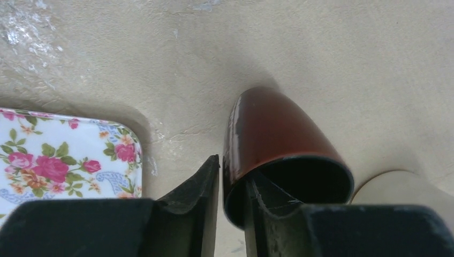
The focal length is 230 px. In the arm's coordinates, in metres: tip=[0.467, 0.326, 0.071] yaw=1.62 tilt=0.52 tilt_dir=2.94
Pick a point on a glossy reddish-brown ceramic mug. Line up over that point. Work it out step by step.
Glossy reddish-brown ceramic mug: pixel (278, 145)
Where the gripper would land: (228, 172)
Gap right in the image ≈ 0.019 m
Gap up in the image ≈ 0.030 m
Image right, in the arm's axes = (cos(yaw), sin(yaw)) = (cos(1.62), sin(1.62)) = (-0.049, 0.999)
Image up, in the arm's axes = (-sin(yaw), cos(yaw)) = (-0.999, -0.049)
Move = gap right × image right + gap up × image up = 0.019 × (-0.049, 0.999) + 0.030 × (-0.999, -0.049) = (-0.031, 0.018) m
Goal = tip + move = (0.467, 0.326) + (-0.031, 0.018) = (0.436, 0.344) m
Length of the move = √((-0.031)² + 0.018²) = 0.036 m
Already lined up (within 0.02 m)? 0.036 ≥ 0.02, so no
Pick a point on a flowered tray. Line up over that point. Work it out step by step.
Flowered tray: pixel (71, 157)
Where the gripper would land: (228, 172)
Gap right in the image ≈ -0.119 m
Gap up in the image ≈ -0.005 m (measured parallel to the ground, though from here the point appears above the landing spot)
Image right, in the arm's axes = (cos(yaw), sin(yaw)) = (cos(1.62), sin(1.62)) = (-0.049, 0.999)
Image up, in the arm's axes = (-sin(yaw), cos(yaw)) = (-0.999, -0.049)
Move = gap right × image right + gap up × image up = -0.119 × (-0.049, 0.999) + (-0.005) × (-0.999, -0.049) = (0.011, -0.119) m
Goal = tip + move = (0.467, 0.326) + (0.011, -0.119) = (0.478, 0.207) m
Length of the move = √(0.011² + (-0.119)²) = 0.120 m
Already lined up (within 0.02 m)? 0.120 ≥ 0.02, so no
